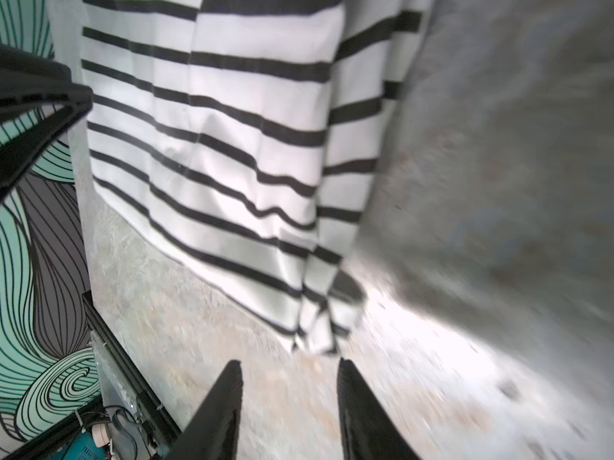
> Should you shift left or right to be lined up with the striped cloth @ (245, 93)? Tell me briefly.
Easy: left.
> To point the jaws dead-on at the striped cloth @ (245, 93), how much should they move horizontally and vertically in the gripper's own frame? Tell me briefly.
It's 0.7 inches left and 3.4 inches up.
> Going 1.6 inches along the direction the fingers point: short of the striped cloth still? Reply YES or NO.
YES
